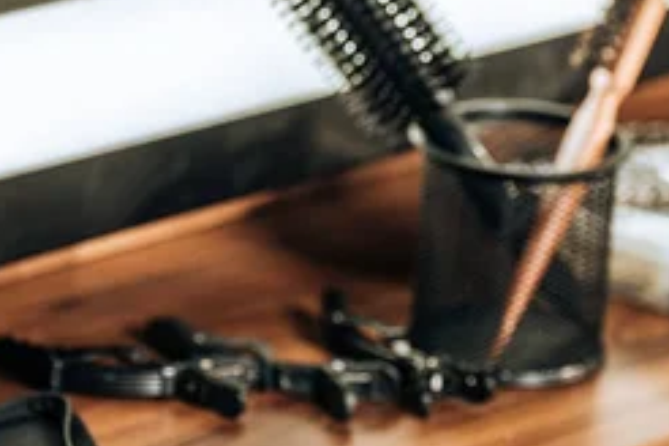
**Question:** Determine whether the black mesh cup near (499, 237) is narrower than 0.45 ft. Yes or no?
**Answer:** yes

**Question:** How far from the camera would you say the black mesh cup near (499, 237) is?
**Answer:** 4.6 ft

